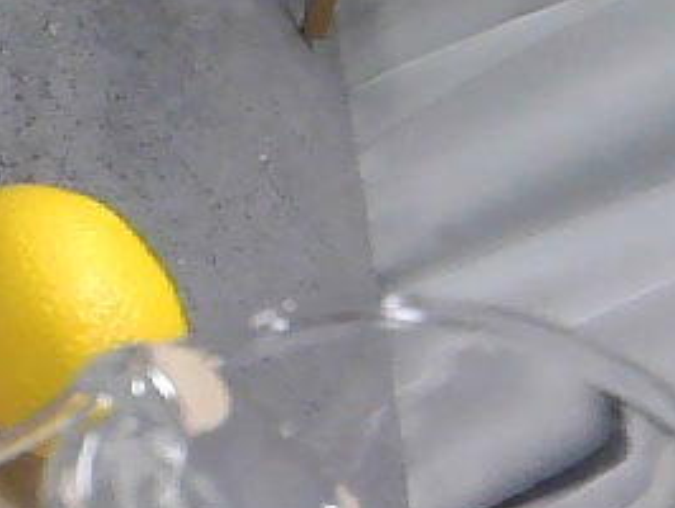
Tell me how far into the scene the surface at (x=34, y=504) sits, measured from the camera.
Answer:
37.4cm
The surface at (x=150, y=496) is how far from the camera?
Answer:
8.5cm
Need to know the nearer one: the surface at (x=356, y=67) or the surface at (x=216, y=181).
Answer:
the surface at (x=216, y=181)
